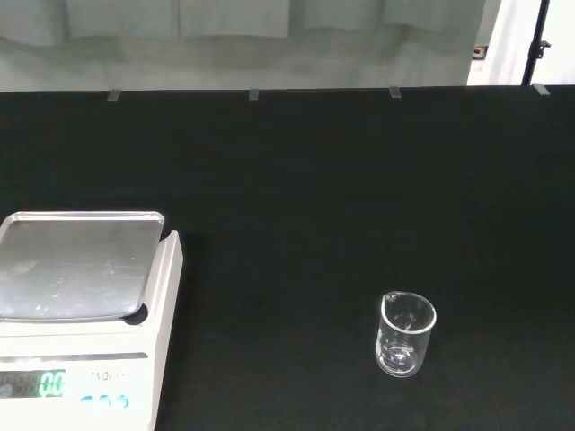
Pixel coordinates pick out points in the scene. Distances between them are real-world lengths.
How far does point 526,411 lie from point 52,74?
1.007 m

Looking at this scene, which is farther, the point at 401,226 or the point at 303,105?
the point at 303,105

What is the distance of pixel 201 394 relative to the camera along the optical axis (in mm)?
556

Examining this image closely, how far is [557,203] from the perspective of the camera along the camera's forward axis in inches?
31.19

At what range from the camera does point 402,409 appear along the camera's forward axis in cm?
54.4

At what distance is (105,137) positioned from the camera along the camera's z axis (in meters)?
0.916

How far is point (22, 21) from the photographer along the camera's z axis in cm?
102.8

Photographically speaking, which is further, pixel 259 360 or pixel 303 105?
pixel 303 105

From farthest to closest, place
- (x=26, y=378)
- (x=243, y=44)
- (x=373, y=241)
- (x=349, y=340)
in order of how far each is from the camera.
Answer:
(x=243, y=44), (x=373, y=241), (x=349, y=340), (x=26, y=378)

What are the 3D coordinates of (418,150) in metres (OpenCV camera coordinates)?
(0.208, -0.107, 0.893)

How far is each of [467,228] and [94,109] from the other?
667 millimetres

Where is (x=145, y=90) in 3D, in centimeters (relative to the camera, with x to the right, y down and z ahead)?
(-27.4, -24.0, 104.5)

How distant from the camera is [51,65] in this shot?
1081mm

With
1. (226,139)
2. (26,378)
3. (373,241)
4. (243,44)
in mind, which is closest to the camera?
(26,378)

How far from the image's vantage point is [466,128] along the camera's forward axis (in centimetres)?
94.4

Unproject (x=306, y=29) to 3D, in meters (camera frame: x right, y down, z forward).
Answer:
(0.032, -0.354, 1.041)

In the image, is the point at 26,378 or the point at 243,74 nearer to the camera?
the point at 26,378

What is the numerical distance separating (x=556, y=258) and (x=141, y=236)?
20.33 inches

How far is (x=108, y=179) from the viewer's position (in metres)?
0.830

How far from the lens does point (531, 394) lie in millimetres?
559

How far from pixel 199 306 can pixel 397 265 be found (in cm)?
25.2

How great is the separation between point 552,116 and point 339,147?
395 millimetres

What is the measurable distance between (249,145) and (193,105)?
0.168 metres
